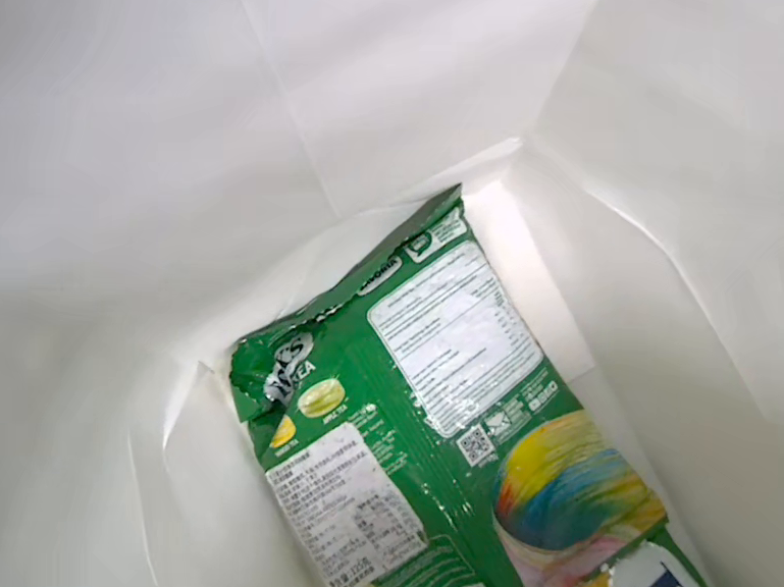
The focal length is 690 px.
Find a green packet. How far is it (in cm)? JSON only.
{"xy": [455, 490], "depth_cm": 27.4}
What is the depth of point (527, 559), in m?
0.274
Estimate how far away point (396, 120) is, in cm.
16.3
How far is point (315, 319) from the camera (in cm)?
27.3
